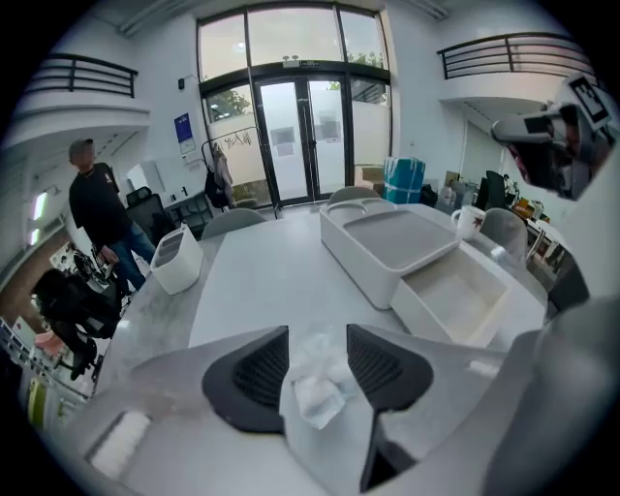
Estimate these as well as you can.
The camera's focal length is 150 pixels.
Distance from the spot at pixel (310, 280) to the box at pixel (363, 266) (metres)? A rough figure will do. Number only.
0.11
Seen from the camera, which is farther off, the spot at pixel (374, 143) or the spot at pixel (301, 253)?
spot at pixel (374, 143)
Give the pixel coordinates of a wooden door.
no wooden door in view
